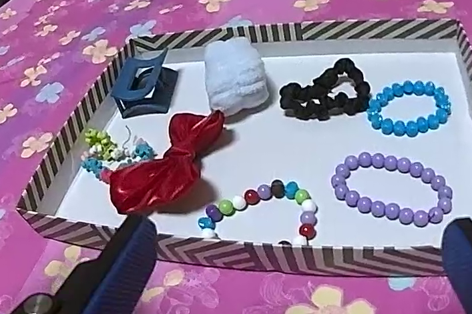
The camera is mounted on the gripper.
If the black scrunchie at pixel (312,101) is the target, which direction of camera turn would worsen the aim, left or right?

left

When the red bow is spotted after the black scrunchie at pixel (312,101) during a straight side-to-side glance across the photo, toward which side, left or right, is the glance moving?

left

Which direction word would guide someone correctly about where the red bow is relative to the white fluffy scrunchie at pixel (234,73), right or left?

left

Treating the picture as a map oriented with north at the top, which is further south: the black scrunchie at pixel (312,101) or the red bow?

the red bow

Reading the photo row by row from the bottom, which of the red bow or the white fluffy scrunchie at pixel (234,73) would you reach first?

the red bow

